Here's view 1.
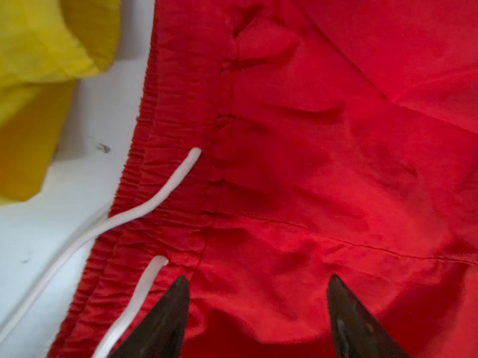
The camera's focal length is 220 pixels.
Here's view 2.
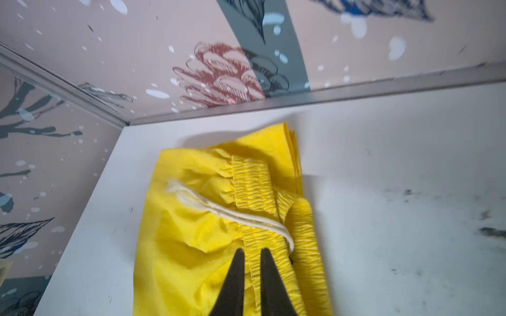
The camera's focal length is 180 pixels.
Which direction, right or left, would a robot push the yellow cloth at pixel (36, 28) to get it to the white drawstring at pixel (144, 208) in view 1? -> right
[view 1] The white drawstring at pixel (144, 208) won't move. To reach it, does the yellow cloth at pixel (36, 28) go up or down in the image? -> down
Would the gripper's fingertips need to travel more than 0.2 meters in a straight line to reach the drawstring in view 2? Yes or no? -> no
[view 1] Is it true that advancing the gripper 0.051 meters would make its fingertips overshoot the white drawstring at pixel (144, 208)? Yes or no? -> yes
